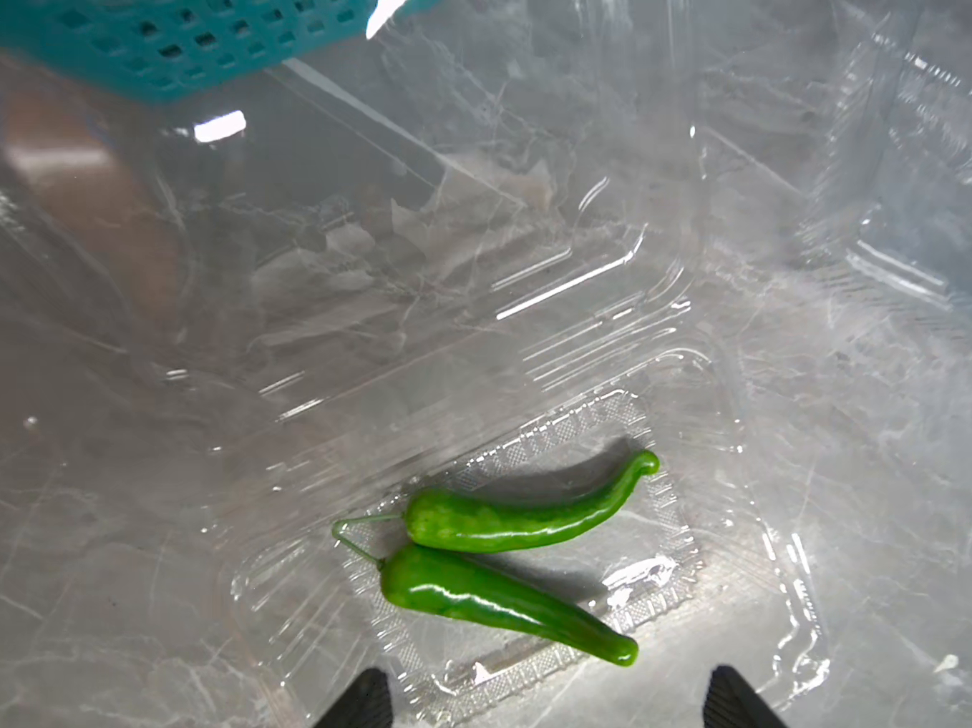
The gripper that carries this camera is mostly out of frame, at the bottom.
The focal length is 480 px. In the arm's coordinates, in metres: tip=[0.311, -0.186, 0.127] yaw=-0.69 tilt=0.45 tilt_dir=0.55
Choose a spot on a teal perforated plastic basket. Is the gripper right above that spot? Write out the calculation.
Teal perforated plastic basket: pixel (149, 48)
Where the gripper would land: (516, 551)
Gap right in the picture ≈ -0.110 m
Gap up in the picture ≈ 0.153 m
Picture right, in the arm's axes = (cos(yaw), sin(yaw)) = (cos(-0.69), sin(-0.69)) = (0.771, -0.637)
Picture up, in the arm's axes = (-sin(yaw), cos(yaw)) = (0.637, 0.771)
Move = gap right * picture right + gap up * picture up = -0.110 * (0.771, -0.637) + 0.153 * (0.637, 0.771) = (0.013, 0.188) m
New position = tip + move = (0.311, -0.186) + (0.013, 0.188) = (0.324, 0.002) m
Distance to move = sqrt(0.013^2 + 0.188^2) = 0.188 m
Lined up (within 0.02 m)? 0.188 >= 0.02, so no
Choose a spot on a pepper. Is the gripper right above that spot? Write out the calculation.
Pepper: pixel (435, 582)
Where the gripper would land: (516, 551)
Gap right in the picture ≈ -0.031 m
Gap up in the picture ≈ -0.008 m
Picture right, in the arm's axes = (cos(yaw), sin(yaw)) = (cos(-0.69), sin(-0.69)) = (0.771, -0.637)
Picture up, in the arm's axes = (-sin(yaw), cos(yaw)) = (0.637, 0.771)
Move = gap right * picture right + gap up * picture up = -0.031 * (0.771, -0.637) + (-0.008) * (0.637, 0.771) = (-0.029, 0.014) m
New position = tip + move = (0.311, -0.186) + (-0.029, 0.014) = (0.282, -0.172) m
Distance to move = sqrt((-0.029)^2 + 0.014^2) = 0.032 m
Lined up (within 0.02 m)? 0.032 >= 0.02, so no
